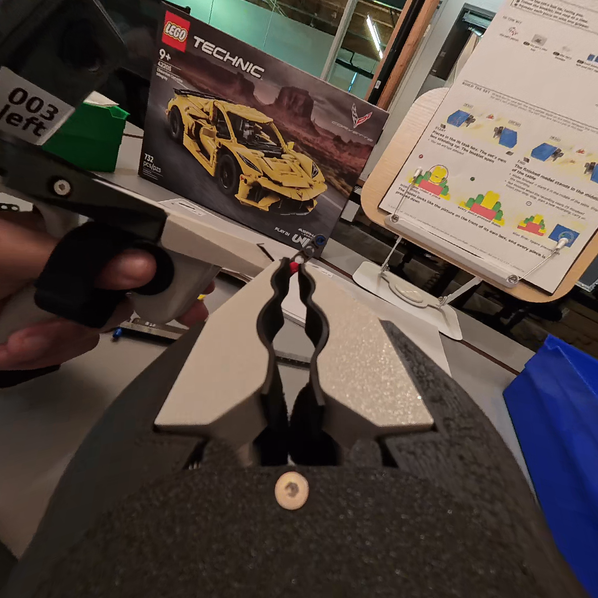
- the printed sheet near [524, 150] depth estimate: 42.4 centimetres.
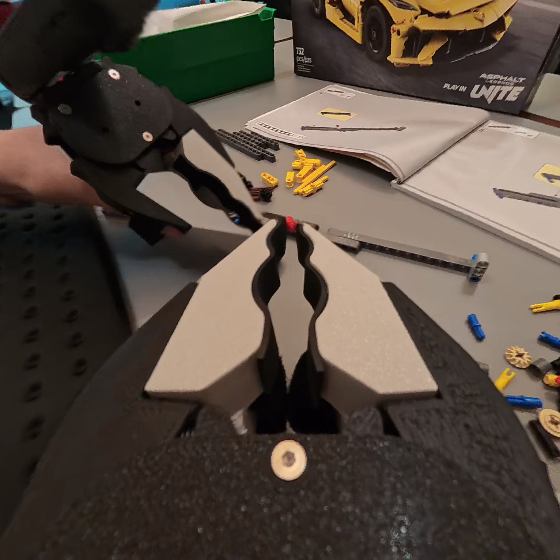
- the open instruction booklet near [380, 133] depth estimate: 33.8 centimetres.
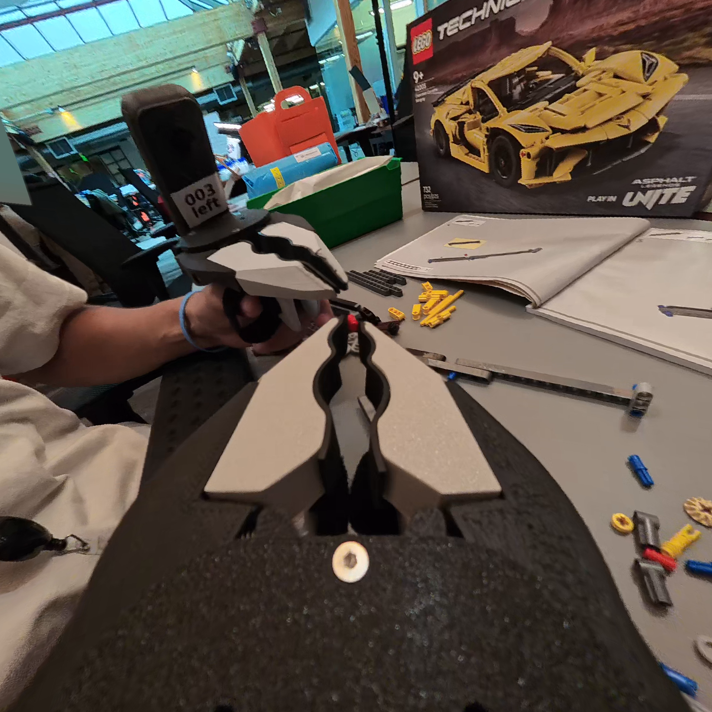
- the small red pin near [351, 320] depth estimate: 14.6 centimetres.
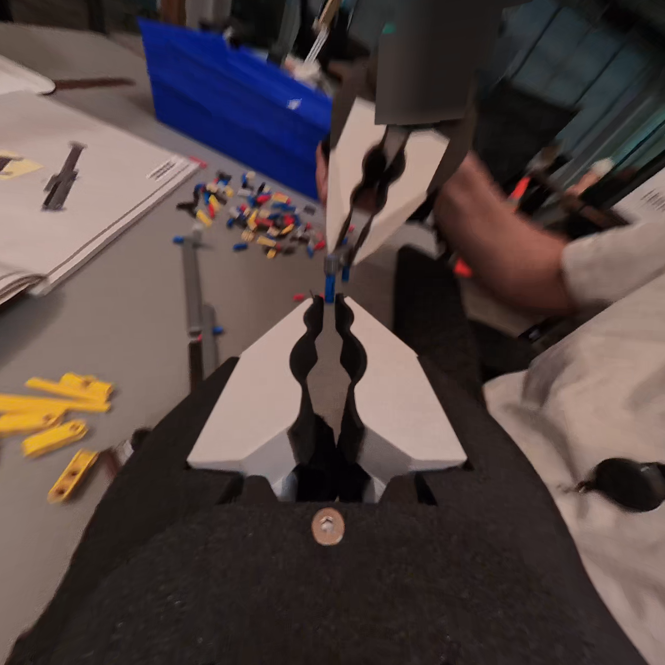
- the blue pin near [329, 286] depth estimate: 14.7 centimetres.
